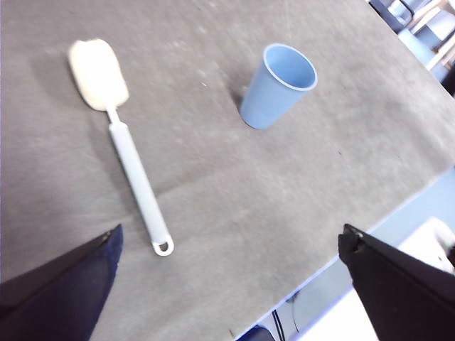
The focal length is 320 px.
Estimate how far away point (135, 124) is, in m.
0.42
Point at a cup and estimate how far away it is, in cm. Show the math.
Location: (286, 67)
Edge pixels: (263, 129), (297, 50)
Apparent size = sqrt((297 - 263)^2 + (129 - 50)^2) = 86 px
Actual size: about 12.0 cm
Distance = focal length * actual size / apparent size = 320 * 12.0 / 86 = 44.7 cm
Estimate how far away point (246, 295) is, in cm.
36.2
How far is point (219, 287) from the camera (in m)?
0.35
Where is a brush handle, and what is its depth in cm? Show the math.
Location: (122, 138)
Edge pixels: (114, 121), (167, 254)
Apparent size = sqrt((167 - 114)^2 + (254 - 121)^2) = 143 px
Actual size: about 16.4 cm
Distance = focal length * actual size / apparent size = 320 * 16.4 / 143 = 36.7 cm
